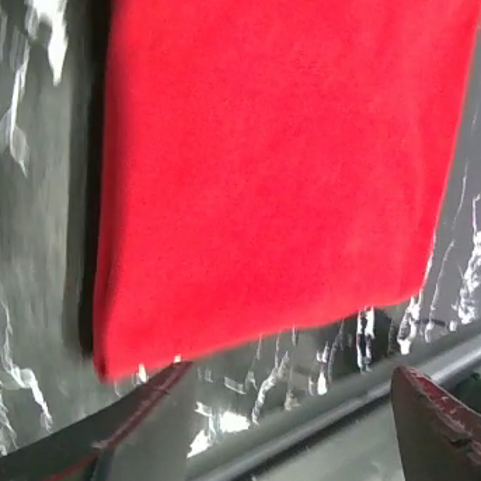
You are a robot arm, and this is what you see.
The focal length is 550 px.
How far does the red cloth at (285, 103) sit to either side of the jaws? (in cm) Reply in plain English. The off-center distance of the red cloth from the gripper centerline is 0.5 cm to the left.
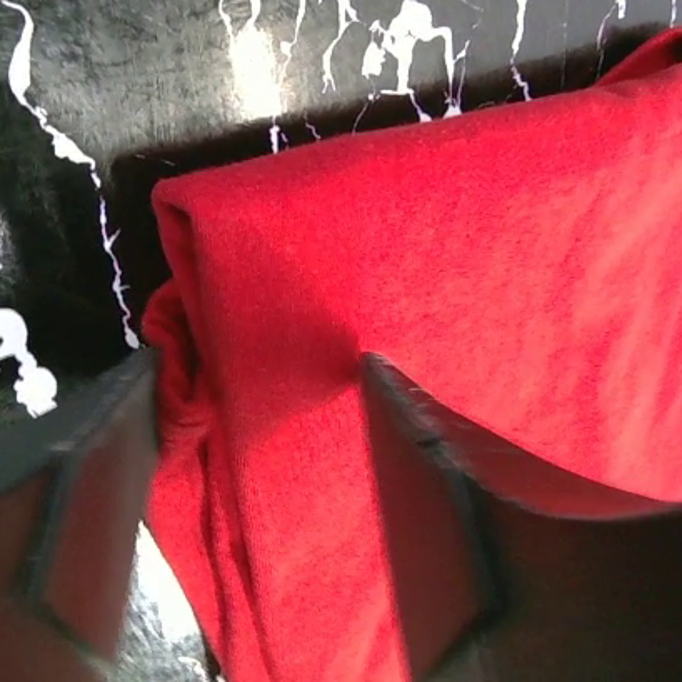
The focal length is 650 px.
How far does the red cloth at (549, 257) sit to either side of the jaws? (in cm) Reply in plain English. The off-center distance of the red cloth from the gripper centerline is 7.8 cm to the right.
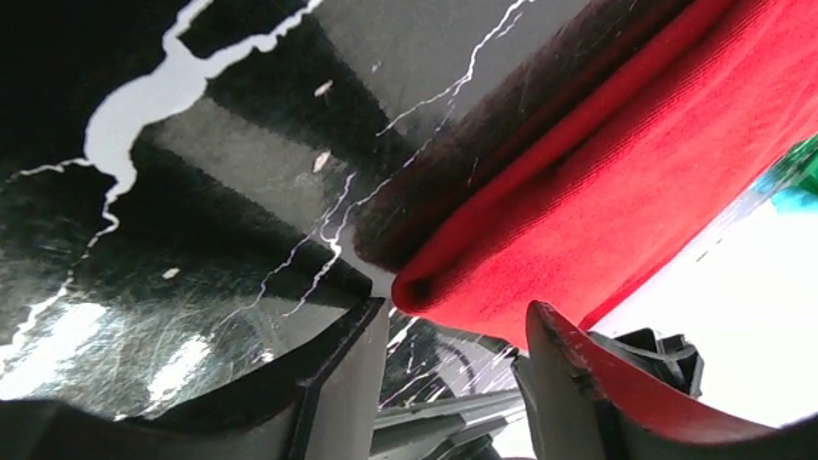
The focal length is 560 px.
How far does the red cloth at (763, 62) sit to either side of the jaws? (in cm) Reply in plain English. The off-center distance of the red cloth from the gripper centerline is 8.9 cm to the right.
